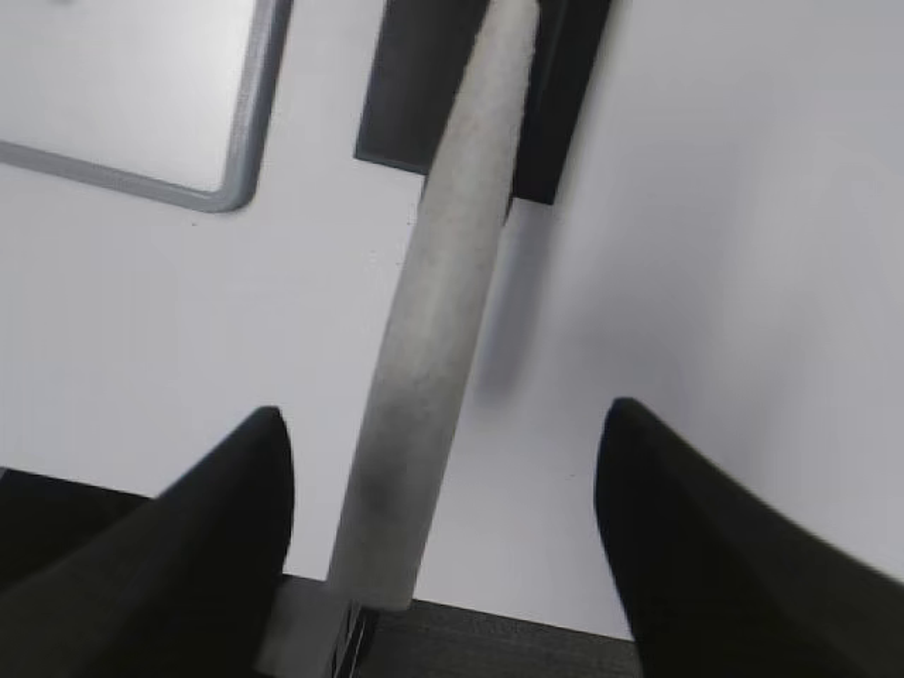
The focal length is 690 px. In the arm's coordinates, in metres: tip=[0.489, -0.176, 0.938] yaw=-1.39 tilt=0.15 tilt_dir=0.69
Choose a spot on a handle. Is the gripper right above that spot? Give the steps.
Handle: at (445, 276)
Spot straight below the gripper: (450, 434)
Offset right in the picture ≈ -0.002 m
Offset up in the picture ≈ 0.030 m
Picture right, in the arm's axes = (cos(yaw), sin(yaw)) = (cos(-1.39), sin(-1.39)) = (0.180, -0.984)
Picture up, in the arm's axes = (-sin(yaw), cos(yaw)) = (0.984, 0.180)
Move = offset right × picture right + offset up × picture up = -0.002 × (0.180, -0.984) + 0.030 × (0.984, 0.180) = (0.029, 0.007) m
Target = tip + move = (0.489, -0.176) + (0.029, 0.007) = (0.518, -0.169) m
Length of the move = √(0.029² + 0.007²) = 0.030 m
Lined up (within 0.02 m)? 0.030 ≥ 0.02, so no
